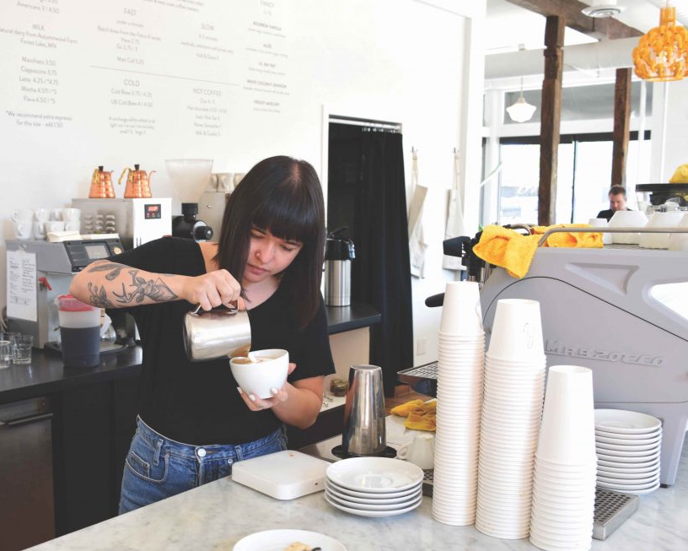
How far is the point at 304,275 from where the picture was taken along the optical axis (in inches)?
67.3

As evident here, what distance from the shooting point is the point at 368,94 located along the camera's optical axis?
475 centimetres

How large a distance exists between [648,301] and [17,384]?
185cm

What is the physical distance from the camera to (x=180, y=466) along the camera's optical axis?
1600mm

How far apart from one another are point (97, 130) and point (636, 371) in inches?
99.7

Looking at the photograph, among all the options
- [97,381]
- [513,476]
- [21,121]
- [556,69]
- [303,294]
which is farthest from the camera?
[556,69]

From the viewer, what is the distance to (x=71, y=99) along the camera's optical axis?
3.12 m

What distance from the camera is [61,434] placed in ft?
7.98

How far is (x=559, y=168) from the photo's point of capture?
40.5 ft

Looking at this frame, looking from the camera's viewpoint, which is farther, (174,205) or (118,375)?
(174,205)

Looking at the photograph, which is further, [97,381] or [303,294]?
[97,381]

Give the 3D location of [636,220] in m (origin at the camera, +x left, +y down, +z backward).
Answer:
(-0.79, -0.15, -2.03)

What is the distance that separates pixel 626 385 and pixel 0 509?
1.88 metres

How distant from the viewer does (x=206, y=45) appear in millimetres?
3668

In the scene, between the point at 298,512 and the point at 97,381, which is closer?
the point at 298,512

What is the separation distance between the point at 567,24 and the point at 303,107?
423cm

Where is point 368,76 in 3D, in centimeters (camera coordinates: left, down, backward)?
(-15, -127, -474)

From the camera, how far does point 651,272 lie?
4.90 ft

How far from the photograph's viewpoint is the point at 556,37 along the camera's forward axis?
6.94 meters

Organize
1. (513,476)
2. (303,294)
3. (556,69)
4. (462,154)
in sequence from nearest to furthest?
(513,476) < (303,294) < (462,154) < (556,69)

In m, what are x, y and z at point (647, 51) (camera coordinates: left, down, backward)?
(-2.08, -1.54, -5.16)

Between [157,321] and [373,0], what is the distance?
359 centimetres

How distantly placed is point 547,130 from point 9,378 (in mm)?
5683
